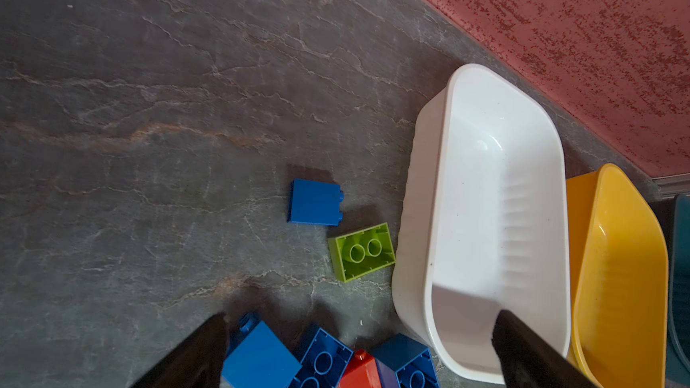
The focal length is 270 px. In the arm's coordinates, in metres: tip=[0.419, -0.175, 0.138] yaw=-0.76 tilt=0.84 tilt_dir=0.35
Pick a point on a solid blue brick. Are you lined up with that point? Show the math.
Solid blue brick: at (261, 366)
Where the gripper would land if it went straight down: (282, 289)
Error right in the image ~ -0.016 m
Error up in the image ~ -0.037 m
Image right, in the arm's axes = (cos(yaw), sin(yaw)) = (cos(-0.76), sin(-0.76)) = (0.725, -0.689)
Image up, in the arm's axes = (-sin(yaw), cos(yaw)) = (0.689, 0.725)
Move = error right * image right + error up * image up = -0.016 * (0.725, -0.689) + (-0.037) * (0.689, 0.725) = (-0.037, -0.016) m
Target = tip + move = (0.419, -0.175) + (-0.037, -0.016) = (0.382, -0.191) m
Distance to move = sqrt((-0.037)**2 + (-0.016)**2) = 0.040 m
Lined up (within 0.02 m)? 0.040 >= 0.02, so no
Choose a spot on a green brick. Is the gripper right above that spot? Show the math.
Green brick: at (362, 250)
Where the gripper would land if it went straight down: (282, 289)
Error right in the image ~ 0.057 m
Error up in the image ~ 0.026 m
Image right, in the arm's axes = (cos(yaw), sin(yaw)) = (cos(-0.76), sin(-0.76)) = (0.725, -0.689)
Image up, in the arm's axes = (-sin(yaw), cos(yaw)) = (0.689, 0.725)
Move = error right * image right + error up * image up = 0.057 * (0.725, -0.689) + 0.026 * (0.689, 0.725) = (0.059, -0.020) m
Target = tip + move = (0.419, -0.175) + (0.059, -0.020) = (0.478, -0.195) m
Distance to move = sqrt(0.059**2 + (-0.020)**2) = 0.062 m
Lined up (within 0.02 m)? 0.062 >= 0.02, so no
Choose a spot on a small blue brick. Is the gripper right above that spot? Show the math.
Small blue brick: at (314, 197)
Where the gripper would land if it went straight down: (282, 289)
Error right in the image ~ 0.017 m
Error up in the image ~ 0.063 m
Image right, in the arm's axes = (cos(yaw), sin(yaw)) = (cos(-0.76), sin(-0.76)) = (0.725, -0.689)
Image up, in the arm's axes = (-sin(yaw), cos(yaw)) = (0.689, 0.725)
Move = error right * image right + error up * image up = 0.017 * (0.725, -0.689) + 0.063 * (0.689, 0.725) = (0.056, 0.034) m
Target = tip + move = (0.419, -0.175) + (0.056, 0.034) = (0.475, -0.141) m
Distance to move = sqrt(0.056**2 + 0.034**2) = 0.066 m
Lined up (within 0.02 m)? 0.066 >= 0.02, so no
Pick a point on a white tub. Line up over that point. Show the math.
White tub: at (482, 256)
Where the gripper would land if it went straight down: (282, 289)
Error right in the image ~ 0.211 m
Error up in the image ~ 0.020 m
Image right, in the arm's axes = (cos(yaw), sin(yaw)) = (cos(-0.76), sin(-0.76)) = (0.725, -0.689)
Image up, in the arm's axes = (-sin(yaw), cos(yaw)) = (0.689, 0.725)
Move = error right * image right + error up * image up = 0.211 * (0.725, -0.689) + 0.020 * (0.689, 0.725) = (0.167, -0.131) m
Target = tip + move = (0.419, -0.175) + (0.167, -0.131) = (0.586, -0.306) m
Distance to move = sqrt(0.167**2 + (-0.131)**2) = 0.212 m
Already lined up (within 0.02 m)? 0.212 >= 0.02, so no
